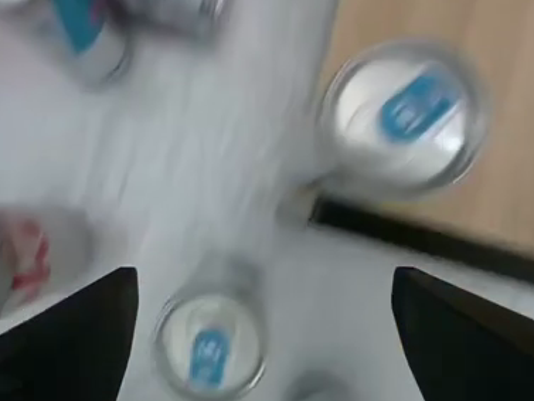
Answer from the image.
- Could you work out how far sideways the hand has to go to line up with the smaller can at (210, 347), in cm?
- That's 1.4 cm left.
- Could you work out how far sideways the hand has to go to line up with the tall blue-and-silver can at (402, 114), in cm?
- That's 5.0 cm right.
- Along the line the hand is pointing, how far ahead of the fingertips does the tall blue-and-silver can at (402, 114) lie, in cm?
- The tall blue-and-silver can at (402, 114): 5.5 cm.
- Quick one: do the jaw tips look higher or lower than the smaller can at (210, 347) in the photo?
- In the photo, the jaw tips appear higher than the smaller can at (210, 347).
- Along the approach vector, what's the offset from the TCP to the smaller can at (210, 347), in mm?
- About 71 mm along the axis.
